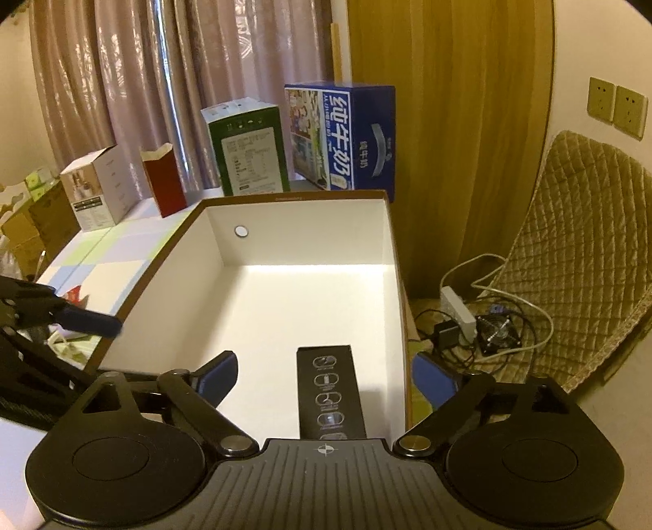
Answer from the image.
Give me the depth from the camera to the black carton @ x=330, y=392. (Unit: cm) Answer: The black carton @ x=330, y=392 sits about 20.0 centimeters away.
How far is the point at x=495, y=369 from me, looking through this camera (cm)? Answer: 60.3 centimeters from the camera.
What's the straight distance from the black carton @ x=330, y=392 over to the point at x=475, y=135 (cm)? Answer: The distance is about 64.9 centimeters.
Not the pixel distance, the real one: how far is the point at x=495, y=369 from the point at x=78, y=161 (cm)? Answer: Around 112.5 centimeters, point to point.
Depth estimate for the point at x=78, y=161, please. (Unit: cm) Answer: Estimated at 52.8 centimeters.
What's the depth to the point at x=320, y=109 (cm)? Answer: Depth: 47.9 centimeters.
